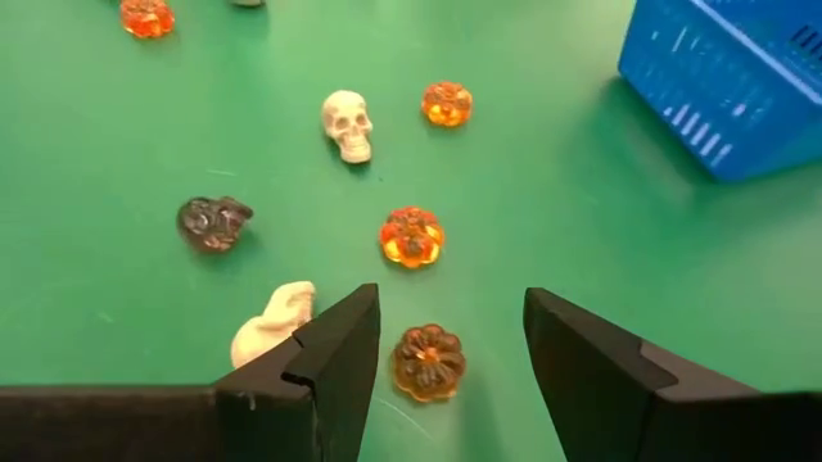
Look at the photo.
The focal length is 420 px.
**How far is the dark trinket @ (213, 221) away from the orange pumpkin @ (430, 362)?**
8.7 centimeters

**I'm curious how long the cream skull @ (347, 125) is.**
3.3 centimeters

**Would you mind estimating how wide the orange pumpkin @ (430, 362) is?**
2.2 centimeters

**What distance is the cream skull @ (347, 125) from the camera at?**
17.4 centimeters

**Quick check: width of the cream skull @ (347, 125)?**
1.9 centimeters

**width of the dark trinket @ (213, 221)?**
2.1 centimeters

